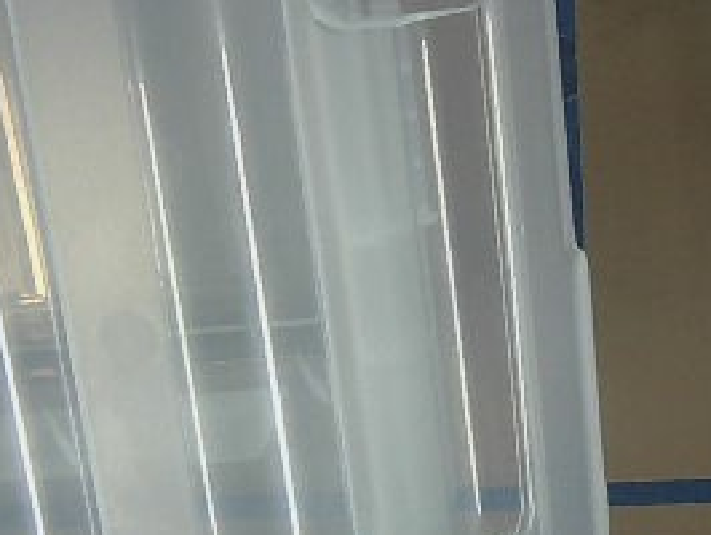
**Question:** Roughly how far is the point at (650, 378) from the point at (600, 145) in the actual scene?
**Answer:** 3.6in

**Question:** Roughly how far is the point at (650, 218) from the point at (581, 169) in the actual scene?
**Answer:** 1.2in

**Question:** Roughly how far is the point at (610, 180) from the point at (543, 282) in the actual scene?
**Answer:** 7.2in

